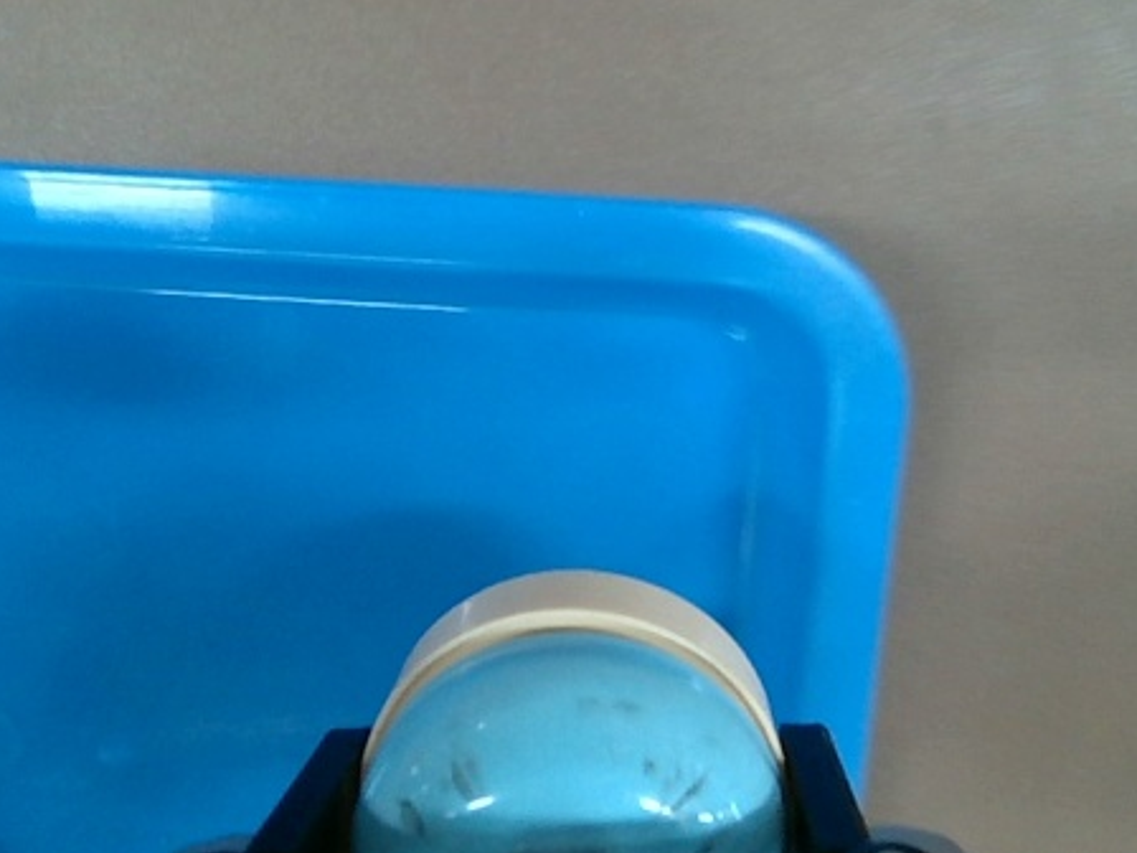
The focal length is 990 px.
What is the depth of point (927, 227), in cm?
20.5
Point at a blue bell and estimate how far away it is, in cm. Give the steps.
Location: (572, 785)
Edge pixels: (361, 792), (782, 792)
Span in pixels = 782 - 361 = 421 px
Actual span ≈ 5.4 cm
Distance = focal length * actual span / span in pixels = 990 * 5.4 / 421 = 12.7 cm
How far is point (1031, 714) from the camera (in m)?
0.228
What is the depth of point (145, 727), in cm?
22.7
